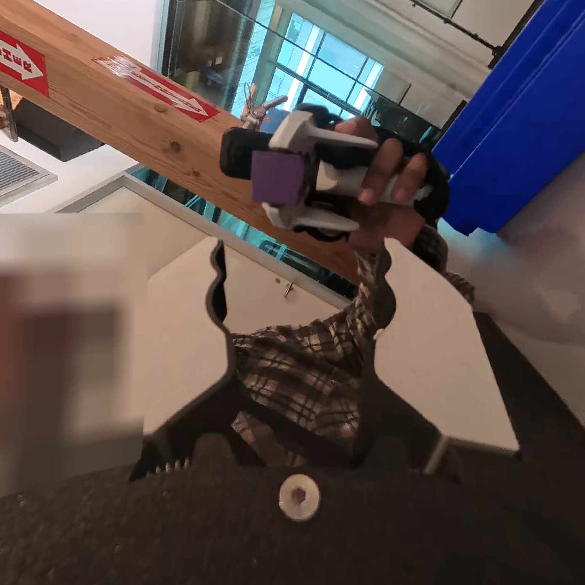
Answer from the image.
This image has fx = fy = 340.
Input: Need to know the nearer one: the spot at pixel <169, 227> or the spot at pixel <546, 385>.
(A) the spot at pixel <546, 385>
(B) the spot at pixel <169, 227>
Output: A
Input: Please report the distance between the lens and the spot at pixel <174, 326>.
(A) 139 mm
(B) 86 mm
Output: B
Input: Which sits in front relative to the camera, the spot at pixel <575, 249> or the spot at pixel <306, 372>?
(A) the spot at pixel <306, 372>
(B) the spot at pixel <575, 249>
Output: B
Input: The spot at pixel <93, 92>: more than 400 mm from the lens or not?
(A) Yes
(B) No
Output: A
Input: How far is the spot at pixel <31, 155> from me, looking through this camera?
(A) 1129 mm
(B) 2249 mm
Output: B
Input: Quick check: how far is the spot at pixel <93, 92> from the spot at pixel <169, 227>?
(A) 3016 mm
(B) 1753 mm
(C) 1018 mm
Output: B
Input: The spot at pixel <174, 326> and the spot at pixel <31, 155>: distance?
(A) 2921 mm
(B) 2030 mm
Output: A
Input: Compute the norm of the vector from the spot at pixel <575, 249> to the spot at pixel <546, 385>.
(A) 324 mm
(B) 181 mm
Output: A
